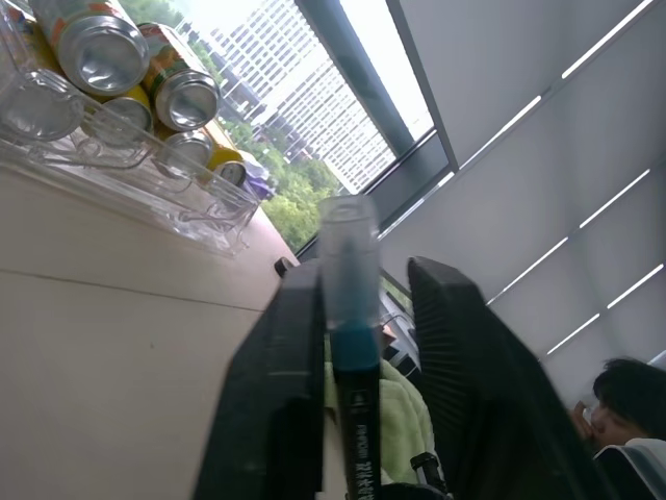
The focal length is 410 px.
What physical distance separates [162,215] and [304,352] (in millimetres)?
367

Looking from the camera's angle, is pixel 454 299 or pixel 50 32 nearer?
pixel 454 299

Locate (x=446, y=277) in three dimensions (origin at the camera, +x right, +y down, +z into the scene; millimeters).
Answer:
(24, 6, 87)

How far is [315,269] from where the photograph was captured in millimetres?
98

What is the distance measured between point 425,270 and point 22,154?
0.305 m

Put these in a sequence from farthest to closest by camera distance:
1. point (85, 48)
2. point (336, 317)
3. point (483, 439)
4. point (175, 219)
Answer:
point (175, 219), point (85, 48), point (336, 317), point (483, 439)

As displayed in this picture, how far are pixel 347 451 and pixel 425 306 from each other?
4.1cm

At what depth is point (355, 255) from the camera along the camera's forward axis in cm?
8.3

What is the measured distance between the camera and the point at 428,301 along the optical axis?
3.41 inches

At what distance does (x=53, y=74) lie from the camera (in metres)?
0.288

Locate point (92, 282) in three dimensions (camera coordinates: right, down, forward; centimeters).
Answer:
(-15.6, 2.0, 26.3)

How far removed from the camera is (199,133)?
408 mm

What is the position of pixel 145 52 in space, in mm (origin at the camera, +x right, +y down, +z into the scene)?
(-143, -151, 309)

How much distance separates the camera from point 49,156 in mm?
298

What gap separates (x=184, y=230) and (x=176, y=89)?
14.2 cm

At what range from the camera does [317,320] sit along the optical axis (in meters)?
0.083

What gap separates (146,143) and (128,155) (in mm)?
22

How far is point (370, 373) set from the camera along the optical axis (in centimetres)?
8.6

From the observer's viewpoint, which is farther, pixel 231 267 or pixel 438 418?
pixel 231 267

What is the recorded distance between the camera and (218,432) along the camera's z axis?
0.060 meters

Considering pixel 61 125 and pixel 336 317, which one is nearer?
pixel 336 317

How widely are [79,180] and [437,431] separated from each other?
0.335 metres

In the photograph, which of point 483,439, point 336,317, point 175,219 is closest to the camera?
point 483,439
